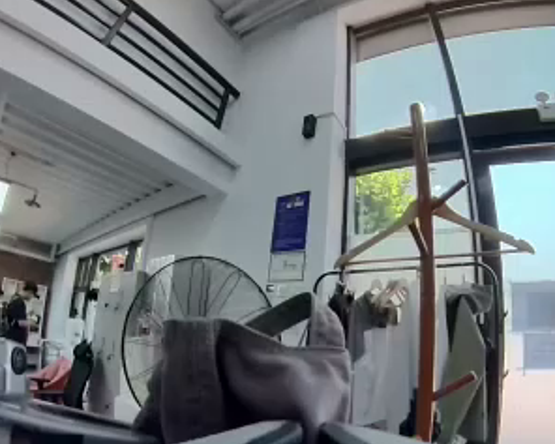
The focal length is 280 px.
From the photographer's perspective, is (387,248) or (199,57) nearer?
(387,248)

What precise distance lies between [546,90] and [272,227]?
232.1 centimetres

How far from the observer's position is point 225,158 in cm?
257.7

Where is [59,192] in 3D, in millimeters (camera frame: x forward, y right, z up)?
(3294, -2775, 490)

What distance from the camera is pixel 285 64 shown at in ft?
9.237

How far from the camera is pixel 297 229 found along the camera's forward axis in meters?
1.941

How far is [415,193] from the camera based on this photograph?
6.270ft

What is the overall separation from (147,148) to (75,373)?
81.51 inches

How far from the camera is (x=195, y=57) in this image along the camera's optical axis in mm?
2726

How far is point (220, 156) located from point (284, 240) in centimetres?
107.9

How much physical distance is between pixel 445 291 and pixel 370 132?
5.240ft

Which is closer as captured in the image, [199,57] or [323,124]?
[323,124]

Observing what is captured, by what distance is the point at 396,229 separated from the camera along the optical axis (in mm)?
587

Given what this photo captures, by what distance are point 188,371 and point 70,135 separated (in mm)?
3018

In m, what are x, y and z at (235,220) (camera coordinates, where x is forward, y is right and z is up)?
(2.353, -0.345, 0.019)

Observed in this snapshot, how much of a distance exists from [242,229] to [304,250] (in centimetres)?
62.5

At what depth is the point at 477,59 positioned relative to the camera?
6.570 feet

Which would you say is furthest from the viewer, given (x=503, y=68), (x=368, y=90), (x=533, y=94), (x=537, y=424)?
(x=368, y=90)

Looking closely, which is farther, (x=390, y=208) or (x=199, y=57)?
(x=199, y=57)

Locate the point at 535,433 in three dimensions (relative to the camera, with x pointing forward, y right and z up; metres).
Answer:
(0.872, 1.396, -1.084)

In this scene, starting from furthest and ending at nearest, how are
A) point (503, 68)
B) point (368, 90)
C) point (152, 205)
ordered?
1. point (152, 205)
2. point (368, 90)
3. point (503, 68)

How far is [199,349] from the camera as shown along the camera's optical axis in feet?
0.373

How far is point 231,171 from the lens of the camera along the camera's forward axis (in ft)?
8.662
